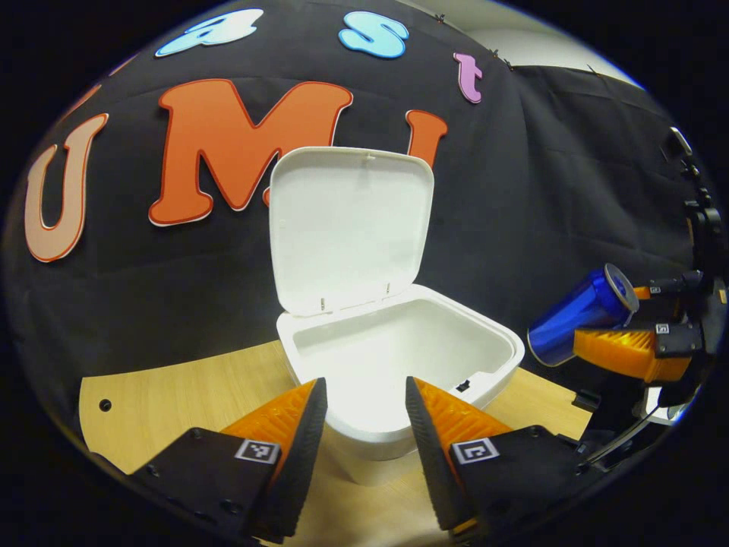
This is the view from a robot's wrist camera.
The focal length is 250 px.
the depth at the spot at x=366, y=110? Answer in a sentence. From where the picture was taken, the spot at x=366, y=110 is about 39.1 cm away.
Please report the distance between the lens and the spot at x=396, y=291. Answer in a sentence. The camera sees the spot at x=396, y=291 at a depth of 31.8 cm.
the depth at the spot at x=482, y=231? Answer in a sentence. The scene depth at the spot at x=482, y=231 is 58.0 cm.
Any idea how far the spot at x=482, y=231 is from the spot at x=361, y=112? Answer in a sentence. A straight line from the spot at x=482, y=231 to the spot at x=361, y=112 would be 44.2 cm long.
